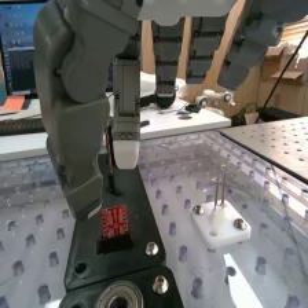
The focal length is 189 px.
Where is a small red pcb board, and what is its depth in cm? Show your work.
Location: (114, 220)
Edges: (102, 223), (127, 221)
Size in pixels = √((127 - 102)² + (223 - 221)²) = 25 px
Physical size ≈ 1.8 cm
Depth = focal length × physical size / size in pixels = 189 × 1.8 / 25 = 13.6 cm
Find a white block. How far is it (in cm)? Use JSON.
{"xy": [222, 226], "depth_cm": 15.1}
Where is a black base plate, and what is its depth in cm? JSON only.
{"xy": [85, 250], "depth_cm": 13.6}
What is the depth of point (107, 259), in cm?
12.9
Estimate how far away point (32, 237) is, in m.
0.164
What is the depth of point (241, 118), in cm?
295.1
